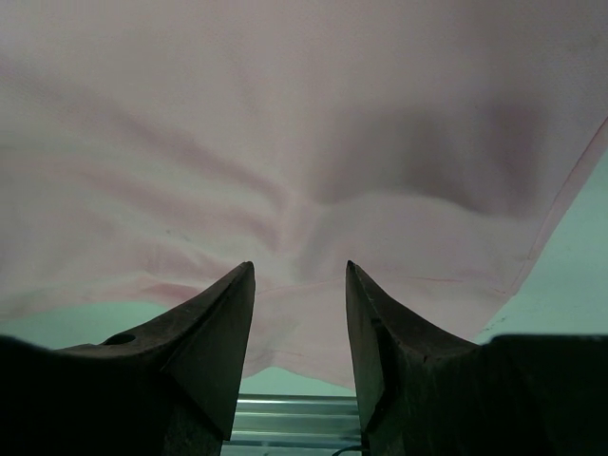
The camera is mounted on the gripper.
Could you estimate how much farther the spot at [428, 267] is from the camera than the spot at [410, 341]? 13.3 cm
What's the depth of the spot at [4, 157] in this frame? 19.2 cm
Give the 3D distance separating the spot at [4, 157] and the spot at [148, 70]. 9.8 cm
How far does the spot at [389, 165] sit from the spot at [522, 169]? 6.1 cm
